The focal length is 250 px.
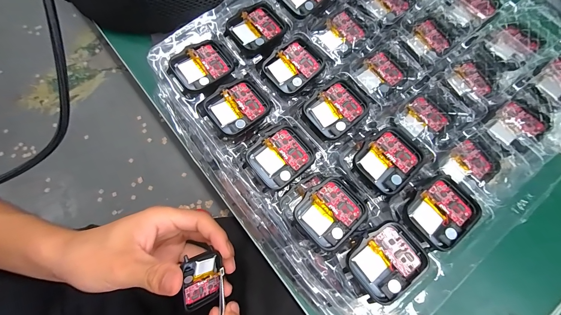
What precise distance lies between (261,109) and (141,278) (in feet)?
0.527

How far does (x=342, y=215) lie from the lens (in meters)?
0.168

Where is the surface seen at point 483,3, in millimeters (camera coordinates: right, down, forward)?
(186, -142, 227)

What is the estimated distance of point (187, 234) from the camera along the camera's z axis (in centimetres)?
24.5

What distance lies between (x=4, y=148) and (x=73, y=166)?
0.958ft

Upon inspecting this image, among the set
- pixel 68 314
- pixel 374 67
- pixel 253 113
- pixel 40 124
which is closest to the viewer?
pixel 253 113

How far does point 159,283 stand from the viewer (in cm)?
18.5

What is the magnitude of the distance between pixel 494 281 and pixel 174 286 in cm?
27.9

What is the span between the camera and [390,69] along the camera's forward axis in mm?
211

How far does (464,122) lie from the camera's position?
0.633 ft

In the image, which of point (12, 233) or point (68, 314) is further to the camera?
point (68, 314)

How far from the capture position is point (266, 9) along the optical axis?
213 mm

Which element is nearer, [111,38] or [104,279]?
[104,279]

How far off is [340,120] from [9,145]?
135.8 centimetres

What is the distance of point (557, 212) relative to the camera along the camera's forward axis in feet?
0.783

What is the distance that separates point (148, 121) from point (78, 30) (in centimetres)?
56.6

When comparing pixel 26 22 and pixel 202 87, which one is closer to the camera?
pixel 202 87

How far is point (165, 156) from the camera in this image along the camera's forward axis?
1.010m

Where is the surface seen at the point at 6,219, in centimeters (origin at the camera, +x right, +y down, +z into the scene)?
(-25.8, 5.8, 23.3)

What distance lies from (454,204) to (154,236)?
9.38 inches

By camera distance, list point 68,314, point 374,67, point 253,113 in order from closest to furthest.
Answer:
1. point 253,113
2. point 374,67
3. point 68,314

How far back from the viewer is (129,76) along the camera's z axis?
1067 millimetres

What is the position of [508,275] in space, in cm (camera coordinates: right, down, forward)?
(21.0, 10.8, 22.8)
